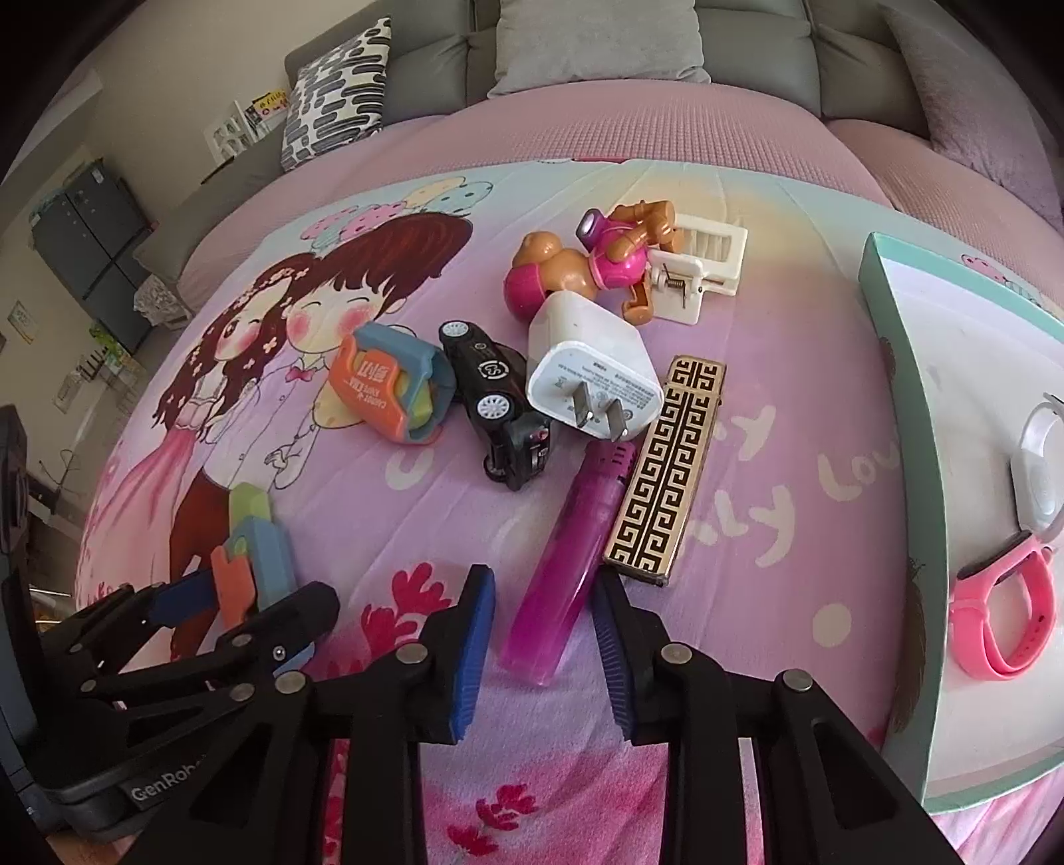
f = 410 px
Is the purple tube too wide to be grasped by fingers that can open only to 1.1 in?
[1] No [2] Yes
[1]
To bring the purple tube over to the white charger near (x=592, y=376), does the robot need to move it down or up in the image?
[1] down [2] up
[2]
